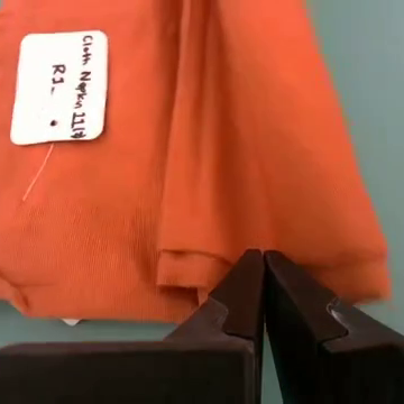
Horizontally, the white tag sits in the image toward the left.
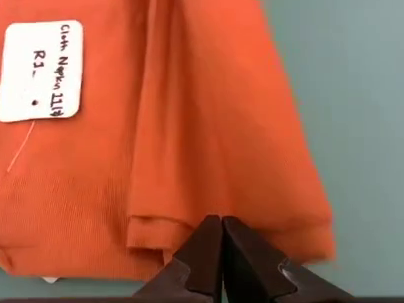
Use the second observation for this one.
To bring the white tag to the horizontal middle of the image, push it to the right.
